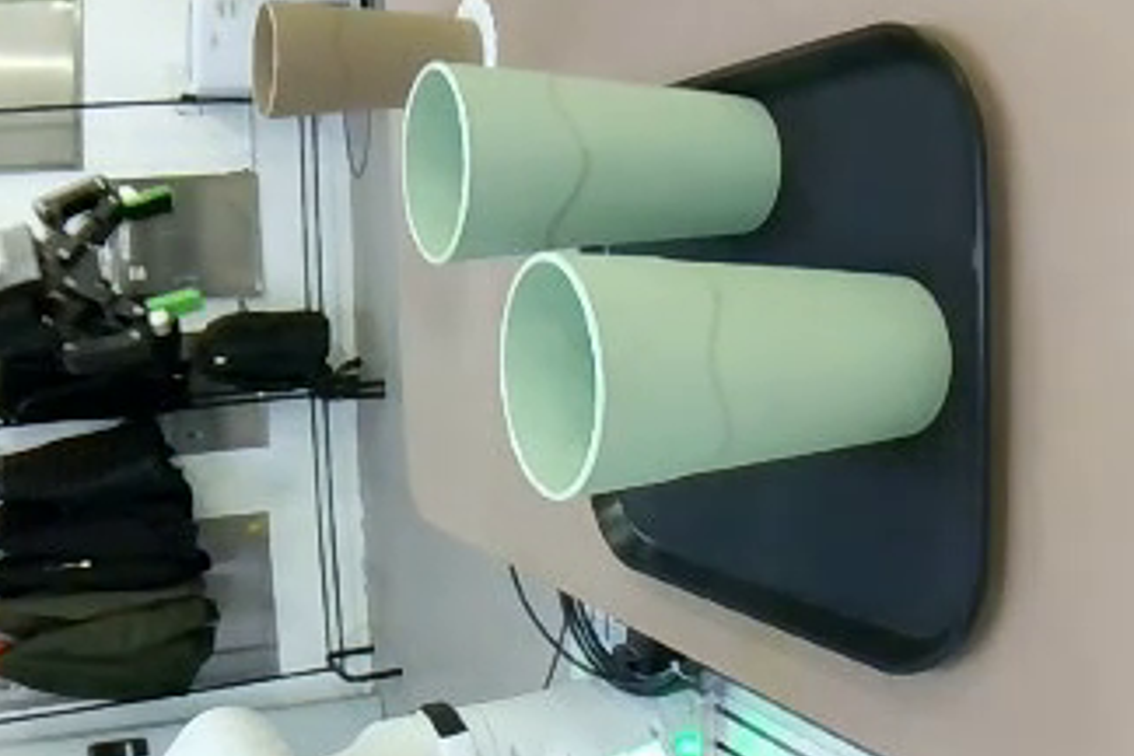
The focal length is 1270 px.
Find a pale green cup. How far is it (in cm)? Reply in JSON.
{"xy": [649, 372], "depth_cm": 41.0}
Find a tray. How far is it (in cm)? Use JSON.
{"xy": [859, 554], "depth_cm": 54.7}
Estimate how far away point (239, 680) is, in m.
4.113
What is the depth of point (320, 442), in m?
4.065
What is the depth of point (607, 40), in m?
0.702
